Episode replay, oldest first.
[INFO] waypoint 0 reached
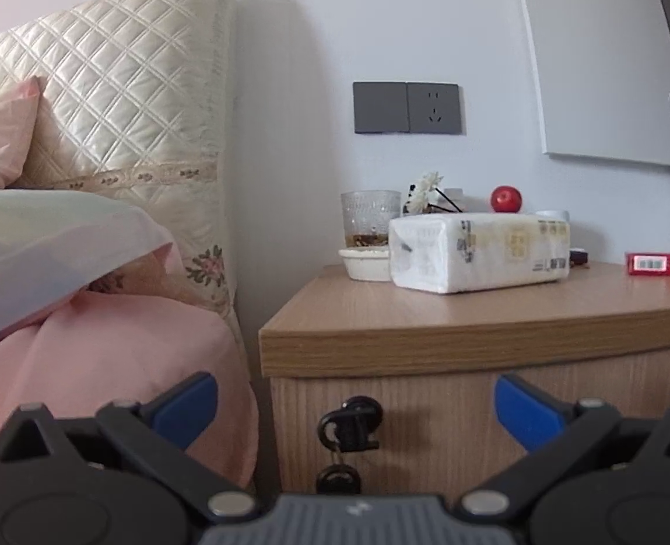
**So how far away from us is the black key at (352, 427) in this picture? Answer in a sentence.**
The depth is 203 mm.

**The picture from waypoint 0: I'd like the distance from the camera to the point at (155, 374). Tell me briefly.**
293 mm or so.

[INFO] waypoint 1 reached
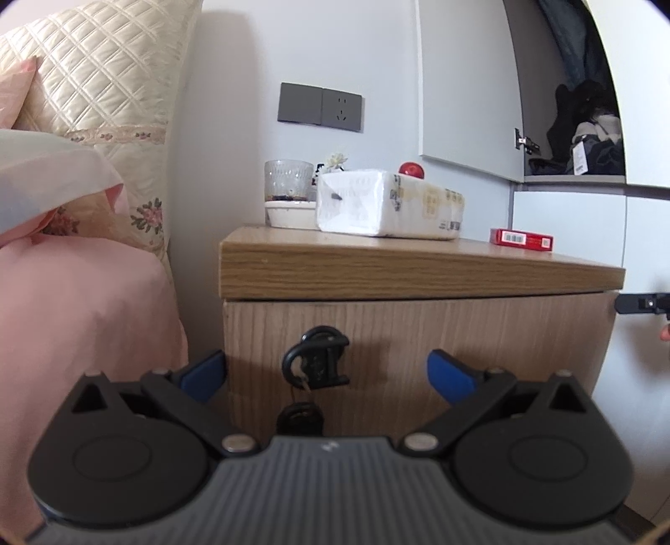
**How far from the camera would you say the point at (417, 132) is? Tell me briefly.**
622 mm or so.

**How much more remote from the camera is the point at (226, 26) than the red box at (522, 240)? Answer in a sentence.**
The point at (226, 26) is farther by 93 mm.

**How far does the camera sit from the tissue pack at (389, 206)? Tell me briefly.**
Somewhere near 239 mm.

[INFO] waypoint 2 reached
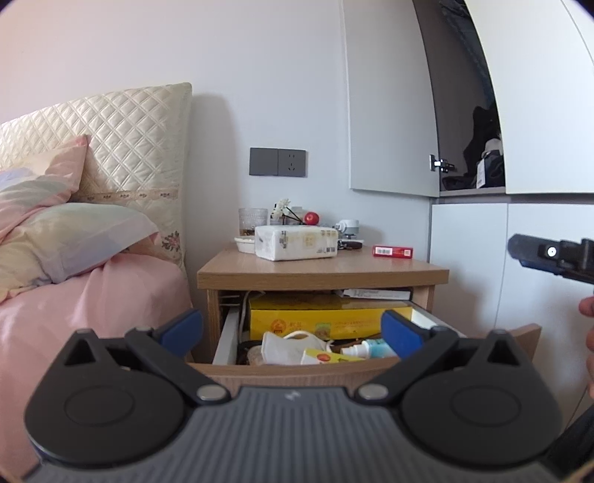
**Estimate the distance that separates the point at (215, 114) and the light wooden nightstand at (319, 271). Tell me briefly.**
Straight line: 633 mm.

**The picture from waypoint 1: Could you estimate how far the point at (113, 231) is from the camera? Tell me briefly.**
About 362 mm.

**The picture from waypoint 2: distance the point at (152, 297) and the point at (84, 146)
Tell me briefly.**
Approximately 516 mm.

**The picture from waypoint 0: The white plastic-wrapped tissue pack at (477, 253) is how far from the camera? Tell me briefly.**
About 297 mm from the camera.

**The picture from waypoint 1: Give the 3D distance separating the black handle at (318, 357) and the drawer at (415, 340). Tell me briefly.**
Roughly 62 mm in a straight line.

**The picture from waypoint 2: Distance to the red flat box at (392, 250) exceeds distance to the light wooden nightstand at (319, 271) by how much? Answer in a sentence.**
The gap is 149 mm.

